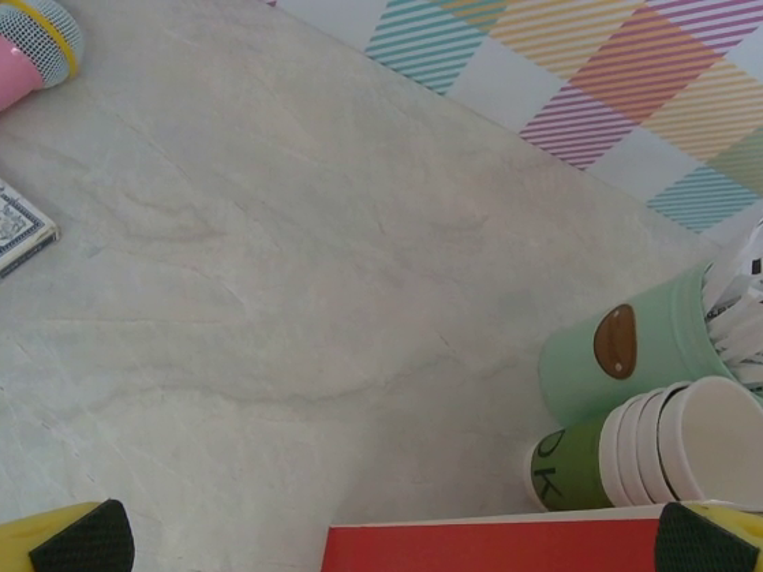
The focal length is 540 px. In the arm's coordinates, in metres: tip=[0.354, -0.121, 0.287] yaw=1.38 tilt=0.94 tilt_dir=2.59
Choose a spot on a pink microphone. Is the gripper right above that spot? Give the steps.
Pink microphone: pixel (29, 51)
Spot straight below the gripper: (194, 551)
Offset right in the image ~ -0.141 m
Offset up in the image ~ 0.285 m
Image right, in the arm's axes = (cos(yaw), sin(yaw)) = (cos(1.38), sin(1.38)) = (0.190, 0.982)
Image up, in the arm's axes = (-sin(yaw), cos(yaw)) = (-0.982, 0.190)
Move = offset right * image right + offset up * image up = -0.141 * (0.190, 0.982) + 0.285 * (-0.982, 0.190) = (-0.307, -0.084) m
New position = tip + move = (0.354, -0.121) + (-0.307, -0.084) = (0.047, -0.205) m
Distance to move = sqrt((-0.307)**2 + (-0.084)**2) = 0.318 m
Lined up (within 0.02 m)? 0.318 >= 0.02, so no
